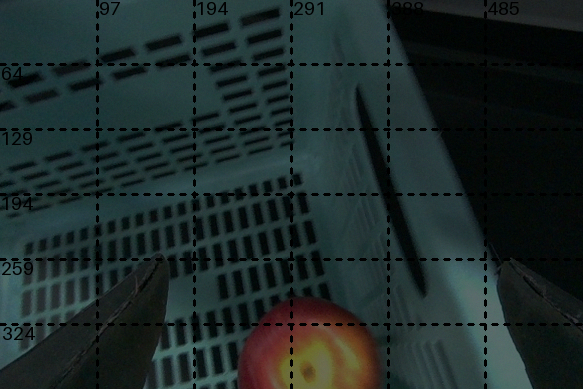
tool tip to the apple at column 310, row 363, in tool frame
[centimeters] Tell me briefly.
0.2 cm left, 11.9 cm down and 5.8 cm forward to reach the apple at column 310, row 363.
